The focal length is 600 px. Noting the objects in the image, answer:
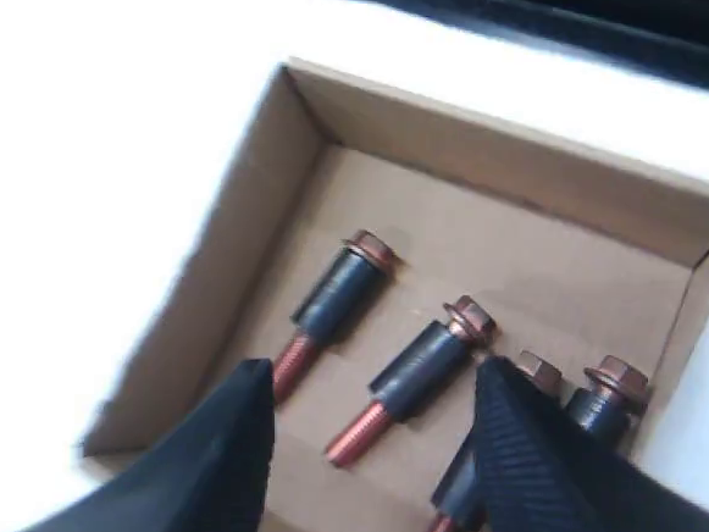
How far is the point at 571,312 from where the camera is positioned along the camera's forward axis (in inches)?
9.56

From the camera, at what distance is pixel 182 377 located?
271mm

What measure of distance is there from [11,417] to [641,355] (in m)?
0.289

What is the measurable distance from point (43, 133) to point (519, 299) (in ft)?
0.937

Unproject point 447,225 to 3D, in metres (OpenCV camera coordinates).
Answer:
(0.042, -0.018, 0.266)

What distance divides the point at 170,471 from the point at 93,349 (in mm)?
251

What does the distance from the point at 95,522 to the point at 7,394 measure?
28.2 cm

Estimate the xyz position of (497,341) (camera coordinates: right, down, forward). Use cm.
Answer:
(5.9, 3.1, 24.7)

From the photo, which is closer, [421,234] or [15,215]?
[421,234]

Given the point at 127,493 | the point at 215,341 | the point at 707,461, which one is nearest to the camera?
the point at 127,493

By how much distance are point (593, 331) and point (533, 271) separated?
33 mm

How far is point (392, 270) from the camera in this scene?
0.877 ft

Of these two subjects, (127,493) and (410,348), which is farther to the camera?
(410,348)

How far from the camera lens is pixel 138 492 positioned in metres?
0.072

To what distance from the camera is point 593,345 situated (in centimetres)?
23.7

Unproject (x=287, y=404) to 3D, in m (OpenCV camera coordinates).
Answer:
(-0.029, 0.061, 0.267)

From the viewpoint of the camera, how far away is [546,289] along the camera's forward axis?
248 millimetres

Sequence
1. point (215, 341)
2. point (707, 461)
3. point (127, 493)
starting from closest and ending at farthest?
1. point (127, 493)
2. point (707, 461)
3. point (215, 341)

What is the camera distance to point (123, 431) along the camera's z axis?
0.831ft

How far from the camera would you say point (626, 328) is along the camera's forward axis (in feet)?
0.774

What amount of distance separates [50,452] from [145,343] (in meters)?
0.090

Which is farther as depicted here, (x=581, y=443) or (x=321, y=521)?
(x=321, y=521)

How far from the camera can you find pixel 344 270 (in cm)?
25.8
